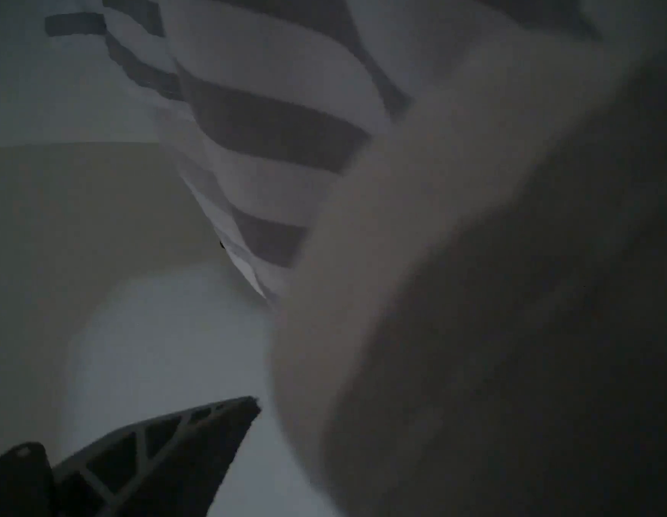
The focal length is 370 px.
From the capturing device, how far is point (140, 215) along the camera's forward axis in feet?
1.207

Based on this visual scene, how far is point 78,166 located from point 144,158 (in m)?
0.070

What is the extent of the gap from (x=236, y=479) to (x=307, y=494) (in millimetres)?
52

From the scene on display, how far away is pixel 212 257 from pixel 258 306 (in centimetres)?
6.7

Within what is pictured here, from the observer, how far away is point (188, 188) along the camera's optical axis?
39.4cm

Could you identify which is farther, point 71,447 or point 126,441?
point 71,447

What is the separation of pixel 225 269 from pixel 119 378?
4.98 inches

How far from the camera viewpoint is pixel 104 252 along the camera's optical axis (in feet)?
1.110

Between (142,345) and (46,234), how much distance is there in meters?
0.158

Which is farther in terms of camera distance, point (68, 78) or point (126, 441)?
point (68, 78)

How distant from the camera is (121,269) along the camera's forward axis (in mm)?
331

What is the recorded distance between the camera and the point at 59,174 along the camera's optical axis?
381 mm

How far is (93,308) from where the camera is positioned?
0.307 meters

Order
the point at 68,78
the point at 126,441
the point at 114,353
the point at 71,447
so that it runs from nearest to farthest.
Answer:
the point at 126,441 < the point at 71,447 < the point at 114,353 < the point at 68,78

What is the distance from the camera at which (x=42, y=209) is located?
354 millimetres

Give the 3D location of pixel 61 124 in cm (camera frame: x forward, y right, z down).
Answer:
(38.9, -29.8, -14.9)

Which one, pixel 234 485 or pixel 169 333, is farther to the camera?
pixel 169 333

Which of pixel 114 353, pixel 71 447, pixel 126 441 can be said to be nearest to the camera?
pixel 126 441

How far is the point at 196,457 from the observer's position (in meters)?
0.081

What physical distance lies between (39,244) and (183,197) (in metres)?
0.142

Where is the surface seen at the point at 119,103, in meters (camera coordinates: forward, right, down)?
(0.380, -0.221, -0.161)

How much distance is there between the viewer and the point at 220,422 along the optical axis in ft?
0.302

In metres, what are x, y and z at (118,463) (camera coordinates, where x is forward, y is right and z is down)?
(0.070, -0.045, 0.041)
